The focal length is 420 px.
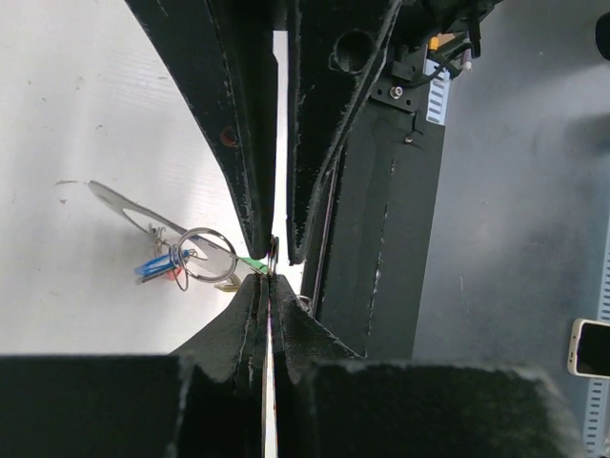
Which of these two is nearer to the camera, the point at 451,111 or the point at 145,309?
the point at 145,309

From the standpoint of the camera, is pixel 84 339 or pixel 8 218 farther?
pixel 84 339

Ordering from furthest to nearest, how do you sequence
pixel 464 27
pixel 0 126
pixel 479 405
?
pixel 464 27 → pixel 0 126 → pixel 479 405

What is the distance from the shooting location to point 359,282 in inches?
18.20

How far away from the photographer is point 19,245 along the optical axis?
0.322 meters

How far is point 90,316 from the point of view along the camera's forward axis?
34.5 centimetres

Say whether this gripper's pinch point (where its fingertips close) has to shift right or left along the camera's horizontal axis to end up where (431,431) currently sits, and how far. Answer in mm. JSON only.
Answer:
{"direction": "right", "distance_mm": 22}

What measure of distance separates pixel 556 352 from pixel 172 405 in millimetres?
696

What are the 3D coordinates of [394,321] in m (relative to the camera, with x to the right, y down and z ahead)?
(0.101, 0.105, 0.480)

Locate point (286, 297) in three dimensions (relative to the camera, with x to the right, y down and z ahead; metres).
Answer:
(-0.005, 0.019, 0.116)

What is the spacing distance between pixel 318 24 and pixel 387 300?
0.423 meters

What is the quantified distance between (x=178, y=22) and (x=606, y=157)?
746 mm

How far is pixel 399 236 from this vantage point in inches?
19.07

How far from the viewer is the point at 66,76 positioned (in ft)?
1.107

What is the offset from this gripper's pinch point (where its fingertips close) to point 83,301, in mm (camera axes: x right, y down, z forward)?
(-179, 43, 194)

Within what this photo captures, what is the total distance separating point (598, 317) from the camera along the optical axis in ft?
2.110

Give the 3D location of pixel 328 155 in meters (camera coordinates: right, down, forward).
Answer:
(0.006, -0.019, 0.108)

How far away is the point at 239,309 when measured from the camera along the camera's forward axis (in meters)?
0.105

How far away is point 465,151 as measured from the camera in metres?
0.531

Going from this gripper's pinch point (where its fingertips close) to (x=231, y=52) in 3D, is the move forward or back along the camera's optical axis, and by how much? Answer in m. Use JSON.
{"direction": "back", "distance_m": 0.058}

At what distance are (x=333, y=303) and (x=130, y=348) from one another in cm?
20.9

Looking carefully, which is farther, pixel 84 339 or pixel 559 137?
pixel 559 137

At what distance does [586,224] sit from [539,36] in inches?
10.88

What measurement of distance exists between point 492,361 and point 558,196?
25.2cm

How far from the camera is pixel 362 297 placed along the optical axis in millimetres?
464

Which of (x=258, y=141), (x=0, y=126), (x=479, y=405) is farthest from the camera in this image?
(x=0, y=126)

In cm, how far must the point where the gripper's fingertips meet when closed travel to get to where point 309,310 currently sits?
29.6
